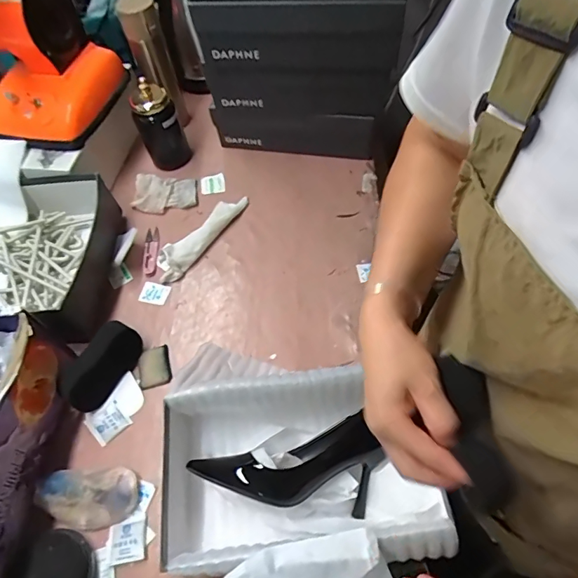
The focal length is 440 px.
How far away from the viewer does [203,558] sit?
445mm

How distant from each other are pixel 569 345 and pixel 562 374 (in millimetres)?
24

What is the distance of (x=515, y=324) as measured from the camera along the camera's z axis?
0.27 metres

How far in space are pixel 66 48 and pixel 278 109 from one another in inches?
14.02

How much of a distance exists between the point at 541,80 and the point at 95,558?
0.64 metres

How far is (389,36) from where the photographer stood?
2.047ft

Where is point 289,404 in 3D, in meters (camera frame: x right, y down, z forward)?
(0.000, 0.139, 0.537)

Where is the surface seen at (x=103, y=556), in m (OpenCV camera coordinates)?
(-0.220, 0.317, 0.527)

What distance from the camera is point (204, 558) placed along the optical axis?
0.44 m

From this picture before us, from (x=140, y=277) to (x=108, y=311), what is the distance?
76 mm

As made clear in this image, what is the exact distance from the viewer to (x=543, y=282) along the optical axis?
24.3cm

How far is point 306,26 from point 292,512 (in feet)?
2.04

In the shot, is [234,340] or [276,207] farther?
[276,207]

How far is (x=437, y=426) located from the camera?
0.33 metres

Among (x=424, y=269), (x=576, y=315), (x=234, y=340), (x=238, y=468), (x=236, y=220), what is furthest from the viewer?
(x=236, y=220)

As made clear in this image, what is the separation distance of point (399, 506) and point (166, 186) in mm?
636

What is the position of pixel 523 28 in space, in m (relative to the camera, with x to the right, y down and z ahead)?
(0.116, -0.129, 0.220)

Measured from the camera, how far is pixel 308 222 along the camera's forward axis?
0.76 m

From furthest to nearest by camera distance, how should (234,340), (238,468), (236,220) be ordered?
(236,220)
(234,340)
(238,468)

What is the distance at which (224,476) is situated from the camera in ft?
1.68

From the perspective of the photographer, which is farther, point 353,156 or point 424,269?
point 353,156

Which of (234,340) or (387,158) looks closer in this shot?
(234,340)

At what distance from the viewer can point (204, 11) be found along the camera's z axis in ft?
2.00
